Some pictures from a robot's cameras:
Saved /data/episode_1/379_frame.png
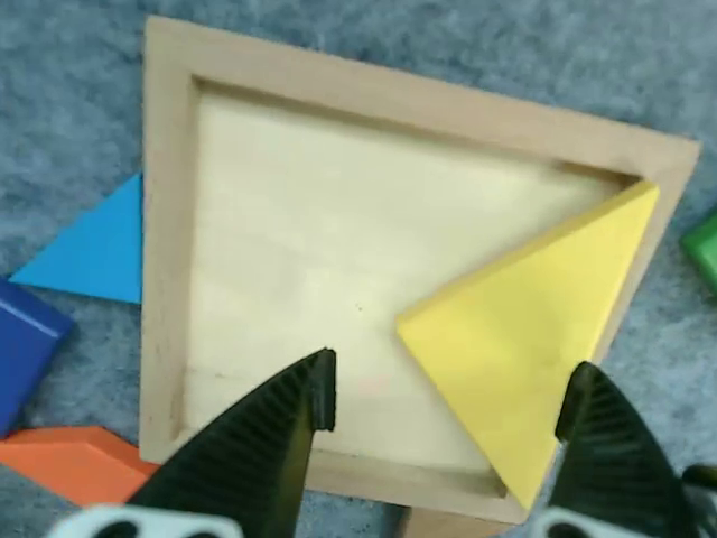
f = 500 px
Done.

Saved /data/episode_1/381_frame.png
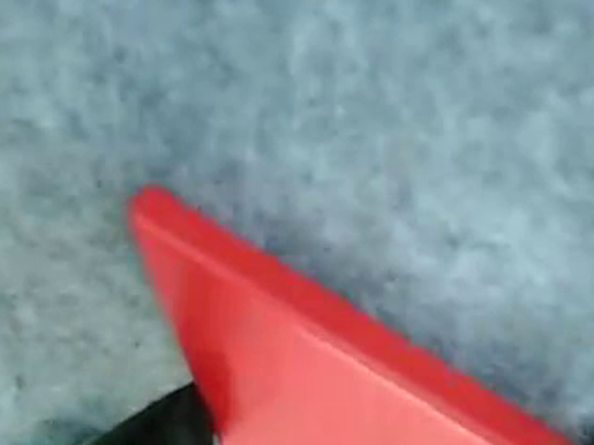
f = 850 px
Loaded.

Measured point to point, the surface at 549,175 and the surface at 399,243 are 1.9 cm apart.
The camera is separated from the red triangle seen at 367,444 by 10.6 cm.
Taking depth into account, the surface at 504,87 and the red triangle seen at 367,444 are 4.7 cm apart.
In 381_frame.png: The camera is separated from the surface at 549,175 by 9.3 cm.
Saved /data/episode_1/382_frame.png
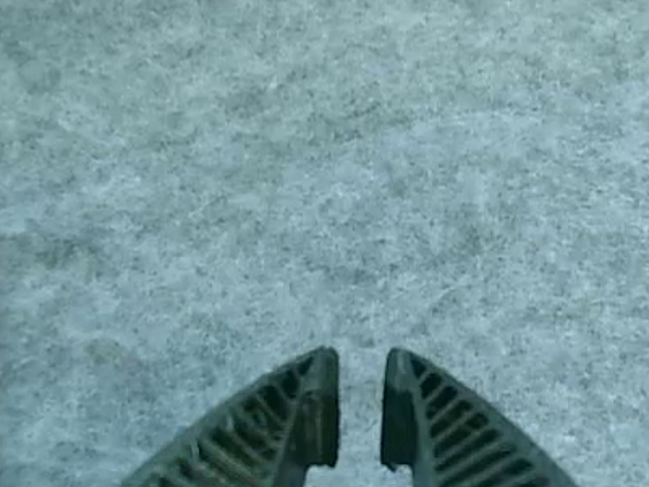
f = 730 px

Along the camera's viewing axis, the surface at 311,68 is 20.6 cm out.
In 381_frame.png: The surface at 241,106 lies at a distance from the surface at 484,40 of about 2.8 cm.
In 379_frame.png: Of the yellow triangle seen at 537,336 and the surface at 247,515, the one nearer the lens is the surface at 247,515.
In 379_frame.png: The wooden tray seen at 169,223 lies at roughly 12.2 cm from the camera.
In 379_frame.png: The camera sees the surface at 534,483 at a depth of 15.1 cm.
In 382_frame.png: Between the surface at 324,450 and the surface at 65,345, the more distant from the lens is the surface at 65,345.
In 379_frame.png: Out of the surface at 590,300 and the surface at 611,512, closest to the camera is the surface at 611,512.
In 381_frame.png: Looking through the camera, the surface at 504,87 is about 8.9 cm away.
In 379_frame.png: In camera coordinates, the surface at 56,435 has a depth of 15.4 cm.
